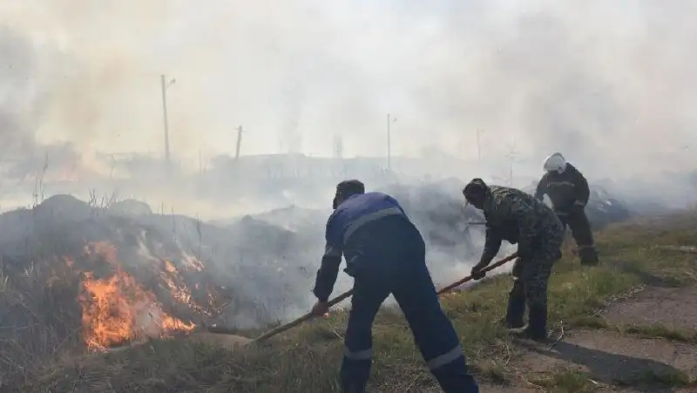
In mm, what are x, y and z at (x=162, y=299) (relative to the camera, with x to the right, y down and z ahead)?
(-2846, 1573, 8812)

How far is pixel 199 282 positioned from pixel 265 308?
120cm

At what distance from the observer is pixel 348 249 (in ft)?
13.5

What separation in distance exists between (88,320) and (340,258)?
480 centimetres

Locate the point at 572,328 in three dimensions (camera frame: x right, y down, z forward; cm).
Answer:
(233, 137, 599)

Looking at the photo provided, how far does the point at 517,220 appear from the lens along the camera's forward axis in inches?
209

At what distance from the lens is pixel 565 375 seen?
4.53m

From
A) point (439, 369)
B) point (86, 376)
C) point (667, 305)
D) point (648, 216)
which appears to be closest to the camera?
point (439, 369)

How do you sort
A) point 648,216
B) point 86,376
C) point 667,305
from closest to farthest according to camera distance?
point 86,376 → point 667,305 → point 648,216

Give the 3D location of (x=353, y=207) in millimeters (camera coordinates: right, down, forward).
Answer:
(35, 83, 4223)

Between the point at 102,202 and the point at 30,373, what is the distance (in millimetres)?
6646

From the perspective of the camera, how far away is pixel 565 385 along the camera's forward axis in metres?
4.41

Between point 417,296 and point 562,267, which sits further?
point 562,267

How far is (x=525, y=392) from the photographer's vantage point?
4.44 meters

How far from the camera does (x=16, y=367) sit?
5.41m

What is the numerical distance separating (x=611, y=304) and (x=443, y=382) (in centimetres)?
378

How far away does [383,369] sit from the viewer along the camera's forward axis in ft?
15.9

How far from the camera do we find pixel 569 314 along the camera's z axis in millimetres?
6273

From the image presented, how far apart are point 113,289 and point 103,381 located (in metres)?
4.10

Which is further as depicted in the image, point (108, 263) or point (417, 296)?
point (108, 263)

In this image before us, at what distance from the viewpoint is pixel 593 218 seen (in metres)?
19.6

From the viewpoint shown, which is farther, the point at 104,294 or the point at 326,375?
the point at 104,294

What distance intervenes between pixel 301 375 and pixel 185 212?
44.1 feet
